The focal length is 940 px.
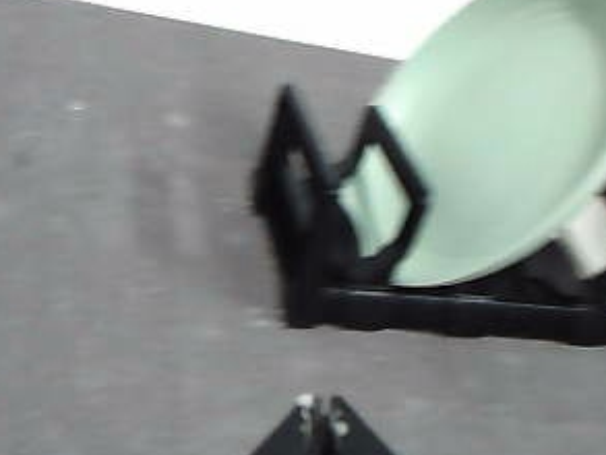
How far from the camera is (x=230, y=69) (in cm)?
71.9

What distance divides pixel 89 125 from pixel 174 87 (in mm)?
96

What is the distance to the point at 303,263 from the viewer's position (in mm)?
445

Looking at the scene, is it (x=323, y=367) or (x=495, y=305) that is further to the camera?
(x=495, y=305)

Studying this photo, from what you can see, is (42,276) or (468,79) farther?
(468,79)

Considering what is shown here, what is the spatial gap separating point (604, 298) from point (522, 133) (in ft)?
0.332

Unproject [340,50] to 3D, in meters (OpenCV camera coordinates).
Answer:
(0.033, -0.155, 0.821)

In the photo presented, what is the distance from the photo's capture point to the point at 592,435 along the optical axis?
44.5cm

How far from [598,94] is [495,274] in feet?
0.384

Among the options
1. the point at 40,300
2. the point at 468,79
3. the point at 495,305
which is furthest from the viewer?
the point at 468,79

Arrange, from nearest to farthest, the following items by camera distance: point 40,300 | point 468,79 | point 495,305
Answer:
point 40,300
point 495,305
point 468,79

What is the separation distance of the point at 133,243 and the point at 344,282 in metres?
0.111

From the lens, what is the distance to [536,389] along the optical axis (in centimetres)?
46.6

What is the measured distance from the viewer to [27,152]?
1.761 feet

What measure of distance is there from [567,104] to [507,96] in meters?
0.046

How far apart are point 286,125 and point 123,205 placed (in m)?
0.099

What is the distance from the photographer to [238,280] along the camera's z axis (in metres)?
0.480

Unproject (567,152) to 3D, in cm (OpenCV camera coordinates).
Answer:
(13.0, -3.7, 45.8)

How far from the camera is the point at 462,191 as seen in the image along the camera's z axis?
1.650 feet

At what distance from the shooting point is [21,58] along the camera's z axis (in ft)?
2.091

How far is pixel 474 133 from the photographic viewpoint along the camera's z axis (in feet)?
1.713

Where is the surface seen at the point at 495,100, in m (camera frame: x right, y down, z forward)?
(0.107, -0.071, 0.523)
